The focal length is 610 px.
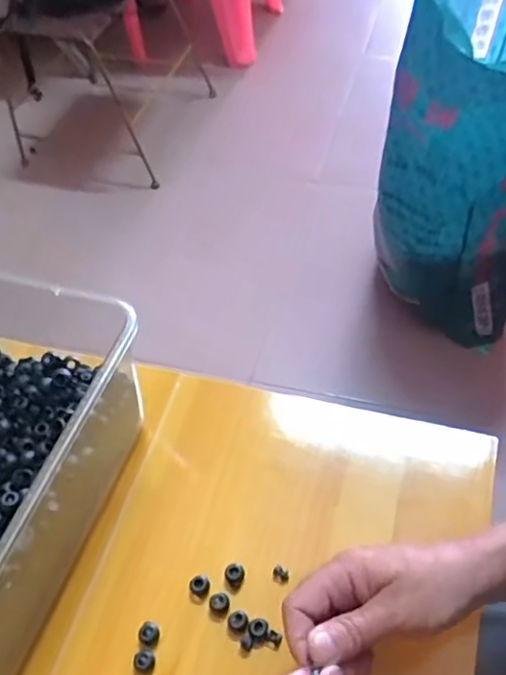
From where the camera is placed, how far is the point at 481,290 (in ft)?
3.72

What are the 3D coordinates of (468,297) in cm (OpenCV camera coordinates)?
(40.4, -7.3, 114.5)

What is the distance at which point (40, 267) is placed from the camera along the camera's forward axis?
1647 mm

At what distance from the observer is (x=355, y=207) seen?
150.8 cm

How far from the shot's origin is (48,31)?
1.44m

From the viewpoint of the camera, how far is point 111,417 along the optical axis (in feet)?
1.59

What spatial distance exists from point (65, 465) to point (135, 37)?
1536 mm

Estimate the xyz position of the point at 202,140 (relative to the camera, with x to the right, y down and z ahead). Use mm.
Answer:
(-136, -531, 1738)

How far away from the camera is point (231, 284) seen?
5.807ft

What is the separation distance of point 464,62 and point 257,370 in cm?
126.2

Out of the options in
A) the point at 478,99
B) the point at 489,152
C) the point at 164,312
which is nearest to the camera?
the point at 478,99

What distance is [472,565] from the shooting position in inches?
14.30

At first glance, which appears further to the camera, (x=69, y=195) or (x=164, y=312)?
(x=164, y=312)

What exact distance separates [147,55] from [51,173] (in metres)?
0.43

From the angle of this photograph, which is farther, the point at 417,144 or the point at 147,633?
the point at 417,144

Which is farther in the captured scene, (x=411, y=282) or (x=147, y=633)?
(x=411, y=282)

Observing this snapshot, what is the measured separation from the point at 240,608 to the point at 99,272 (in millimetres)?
1372

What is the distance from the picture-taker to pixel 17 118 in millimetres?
1605

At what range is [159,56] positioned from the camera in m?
1.76

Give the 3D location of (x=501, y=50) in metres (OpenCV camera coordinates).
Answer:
(0.388, -0.444, 0.980)

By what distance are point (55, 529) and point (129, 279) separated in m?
1.35

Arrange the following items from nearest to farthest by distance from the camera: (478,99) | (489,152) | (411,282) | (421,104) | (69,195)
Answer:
(478,99) → (421,104) → (489,152) → (411,282) → (69,195)

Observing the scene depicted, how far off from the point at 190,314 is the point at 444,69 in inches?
46.22
